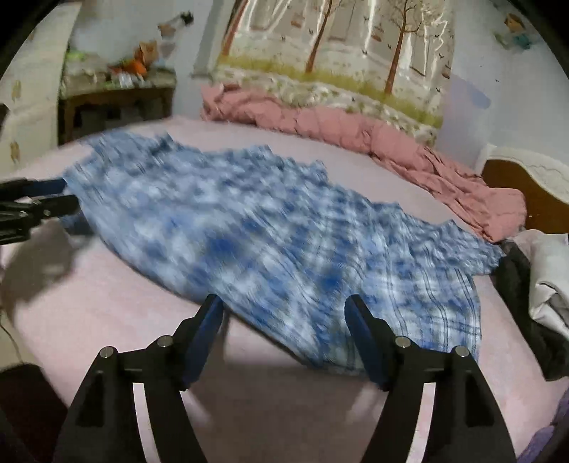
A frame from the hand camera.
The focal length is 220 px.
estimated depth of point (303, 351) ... 123 millimetres
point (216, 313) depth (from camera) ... 109 millimetres
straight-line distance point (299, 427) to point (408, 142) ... 1069 millimetres
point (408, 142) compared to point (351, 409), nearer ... point (351, 409)
